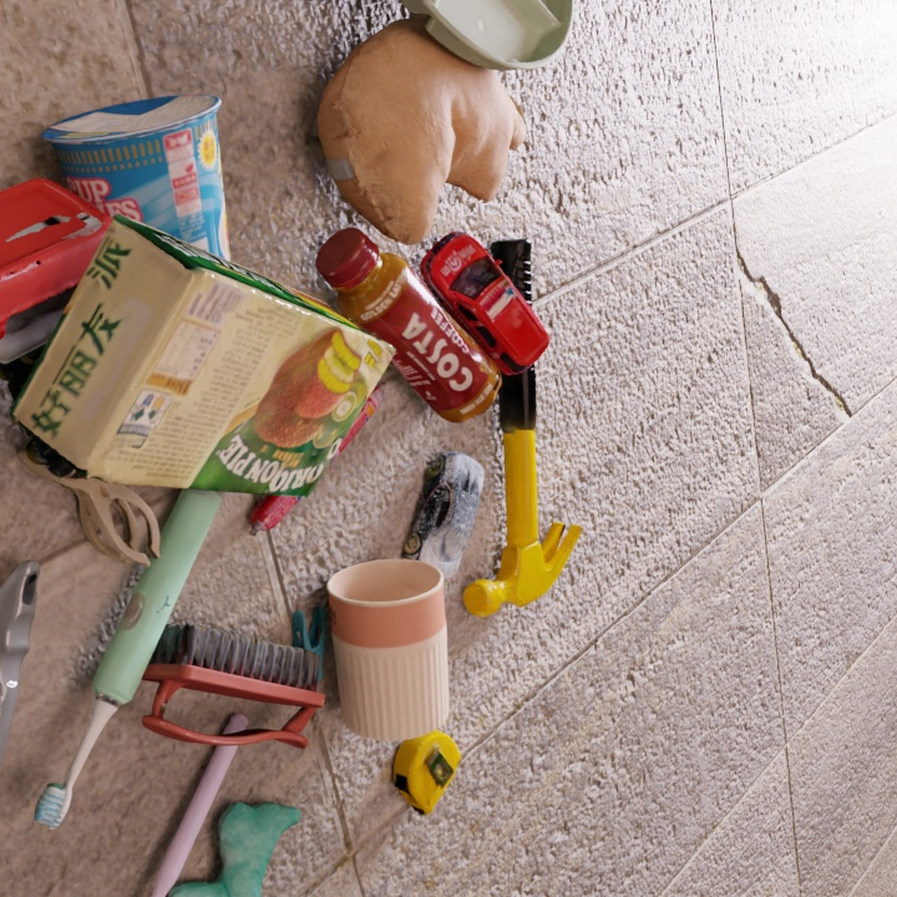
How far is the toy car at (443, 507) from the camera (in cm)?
88.1
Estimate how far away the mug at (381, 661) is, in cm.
82.7
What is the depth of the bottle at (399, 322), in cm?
81.0
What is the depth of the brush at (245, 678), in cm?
73.3
